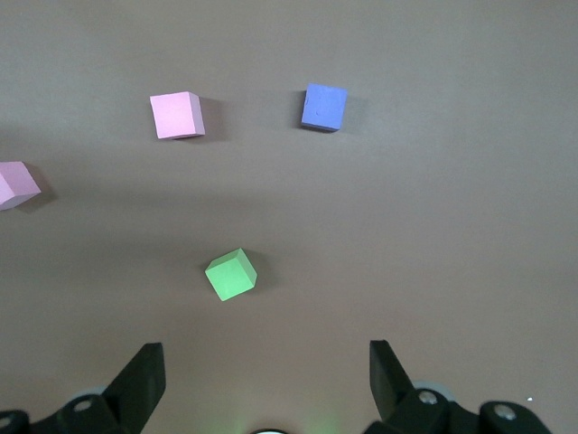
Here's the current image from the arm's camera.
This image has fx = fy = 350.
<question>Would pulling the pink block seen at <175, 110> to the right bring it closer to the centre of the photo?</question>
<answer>Yes</answer>
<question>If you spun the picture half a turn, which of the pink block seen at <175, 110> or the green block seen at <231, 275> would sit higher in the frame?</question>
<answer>The green block</answer>
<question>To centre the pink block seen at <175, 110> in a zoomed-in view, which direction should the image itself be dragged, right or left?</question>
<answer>Right</answer>
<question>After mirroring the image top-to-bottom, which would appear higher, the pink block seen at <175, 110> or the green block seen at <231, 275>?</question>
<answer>The green block</answer>
